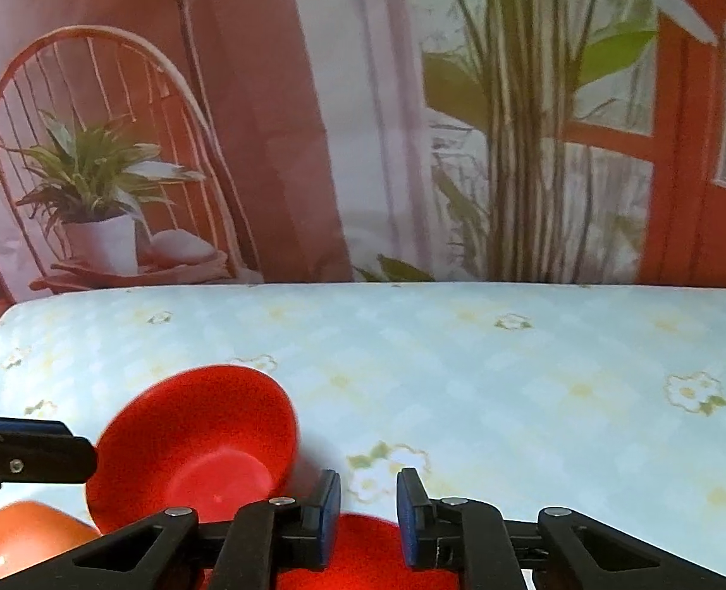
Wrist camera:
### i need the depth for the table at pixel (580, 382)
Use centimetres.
27.6 centimetres

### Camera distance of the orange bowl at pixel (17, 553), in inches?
7.0 inches

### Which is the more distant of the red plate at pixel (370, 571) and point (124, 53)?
point (124, 53)

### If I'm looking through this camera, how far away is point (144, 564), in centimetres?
6.0 centimetres

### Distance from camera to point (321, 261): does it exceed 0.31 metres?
yes

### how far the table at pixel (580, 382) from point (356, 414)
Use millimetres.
145 millimetres

